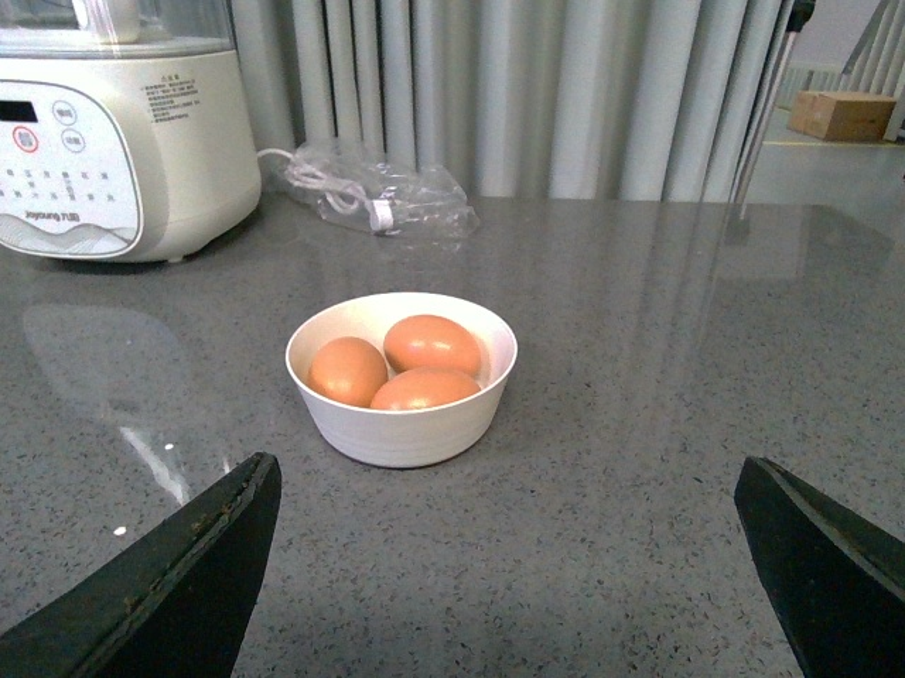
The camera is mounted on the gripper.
From fingertips to the smooth orange-brown egg at pixel x=422, y=387, what's the distance?
(A) 0.256 m
(B) 0.166 m
(C) 0.393 m
Answer:
B
left or right for the round white bowl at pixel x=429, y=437
(A) right
(B) left
Answer:
B
What is the depth gap between the gripper fingertips and the round white bowl, along the approach direction only?
(A) 0.089 m
(B) 0.127 m
Answer:
B
